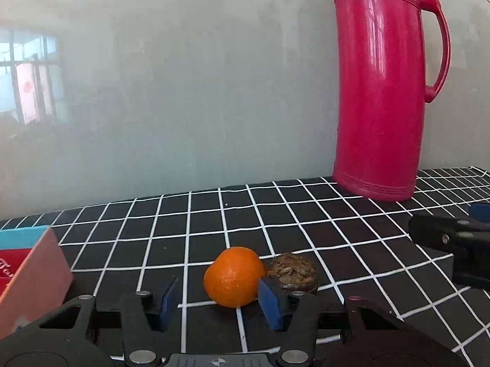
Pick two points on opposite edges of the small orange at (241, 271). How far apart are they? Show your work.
Physical span ≈ 4.3 cm
Edge pixels: (216, 301), (256, 254)
Apparent span = √((256 - 216)² + (301 - 254)²) = 62 px
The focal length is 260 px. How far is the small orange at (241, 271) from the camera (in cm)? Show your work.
Distance from the camera = focal length × physical span / apparent span = 260 × 4.3 / 62 = 18.0 cm
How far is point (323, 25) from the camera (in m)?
0.286
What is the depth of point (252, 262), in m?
0.172
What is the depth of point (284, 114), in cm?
35.4
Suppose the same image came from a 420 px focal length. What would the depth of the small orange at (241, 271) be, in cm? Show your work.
Distance from the camera = focal length × physical span / apparent span = 420 × 4.3 / 62 = 29.1 cm
